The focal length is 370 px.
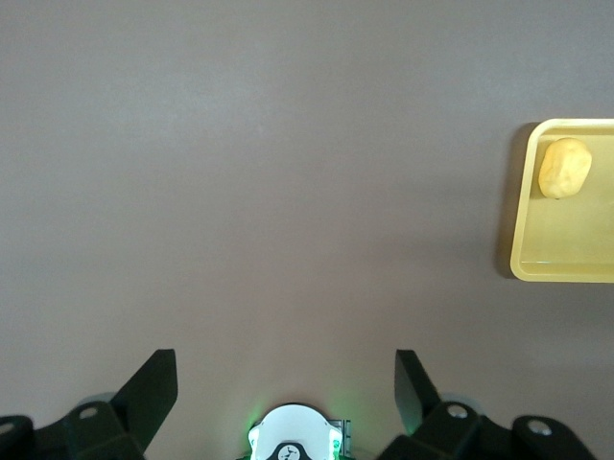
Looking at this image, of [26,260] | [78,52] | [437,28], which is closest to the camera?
[437,28]

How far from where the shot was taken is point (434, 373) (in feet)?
2.256

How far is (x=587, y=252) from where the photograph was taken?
2.023 ft

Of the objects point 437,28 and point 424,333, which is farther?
point 424,333

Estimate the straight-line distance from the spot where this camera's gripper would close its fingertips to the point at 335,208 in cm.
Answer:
47.6

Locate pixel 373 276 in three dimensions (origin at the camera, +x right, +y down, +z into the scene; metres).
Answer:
(0.111, 0.074, 0.650)

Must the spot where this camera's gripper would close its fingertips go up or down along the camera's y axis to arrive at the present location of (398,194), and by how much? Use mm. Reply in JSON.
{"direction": "up", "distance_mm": 128}

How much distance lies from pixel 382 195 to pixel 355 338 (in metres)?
0.268

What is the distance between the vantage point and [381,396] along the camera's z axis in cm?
70.7

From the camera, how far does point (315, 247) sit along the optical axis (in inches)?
25.34

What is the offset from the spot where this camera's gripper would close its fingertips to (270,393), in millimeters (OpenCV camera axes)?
(-67, 248, 556)

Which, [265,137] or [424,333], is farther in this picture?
[424,333]

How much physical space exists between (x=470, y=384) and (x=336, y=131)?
1.714ft

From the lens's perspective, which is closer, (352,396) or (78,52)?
(78,52)

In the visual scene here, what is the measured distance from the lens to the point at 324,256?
64.6 cm

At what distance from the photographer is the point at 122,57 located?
0.586 metres

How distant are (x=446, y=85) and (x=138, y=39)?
0.485 m

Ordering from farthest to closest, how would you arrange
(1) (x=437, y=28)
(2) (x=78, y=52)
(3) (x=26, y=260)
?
(3) (x=26, y=260)
(2) (x=78, y=52)
(1) (x=437, y=28)

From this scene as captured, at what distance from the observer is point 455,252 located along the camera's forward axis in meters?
0.631

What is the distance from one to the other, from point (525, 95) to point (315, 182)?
350mm

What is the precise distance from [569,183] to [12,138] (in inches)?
35.60

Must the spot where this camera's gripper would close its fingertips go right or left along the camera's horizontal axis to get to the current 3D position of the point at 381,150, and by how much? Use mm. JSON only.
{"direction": "right", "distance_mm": 125}

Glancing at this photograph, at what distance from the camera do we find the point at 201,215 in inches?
25.26

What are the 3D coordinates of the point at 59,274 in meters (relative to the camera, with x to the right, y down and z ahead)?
(-0.466, 0.076, 0.687)

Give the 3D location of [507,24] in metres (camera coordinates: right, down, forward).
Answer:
(0.292, -0.309, 0.543)

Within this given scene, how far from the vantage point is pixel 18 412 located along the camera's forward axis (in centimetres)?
77.1

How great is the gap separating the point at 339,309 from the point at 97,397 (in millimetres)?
512
